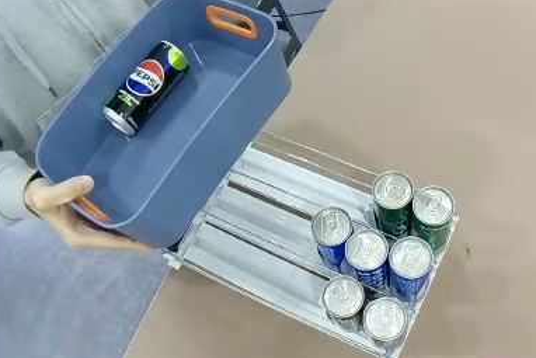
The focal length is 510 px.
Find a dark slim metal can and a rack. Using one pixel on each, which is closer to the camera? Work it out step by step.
Dark slim metal can: pixel (432, 202), depth ≈ 60.8 cm
Rack: pixel (249, 240), depth ≈ 76.5 cm
Compare the depths: 60.8 < 76.5
Answer: dark slim metal can
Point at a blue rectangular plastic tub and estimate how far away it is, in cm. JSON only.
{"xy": [239, 38], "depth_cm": 58.9}
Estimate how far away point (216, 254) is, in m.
0.76
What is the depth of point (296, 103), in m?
0.85
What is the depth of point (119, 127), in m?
0.56
